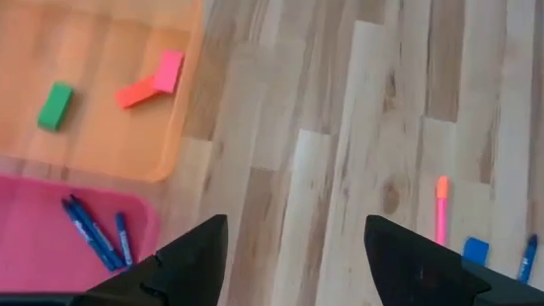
How far must the jaws travel forward to reach the level of the pink bin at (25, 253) in cm? A rough figure will do. Digits only.
16
Please state the horizontal and vertical adjustment that aligns the gripper's axis with the green eraser at (52, 112). (Unit: cm) A rough figure will do. Digits only. Count right and down as positive.
-23, -1
Advance the TCP 12 centimetres along its approach direction: would it remain short of the pink pencil at (443, 181)?
Yep
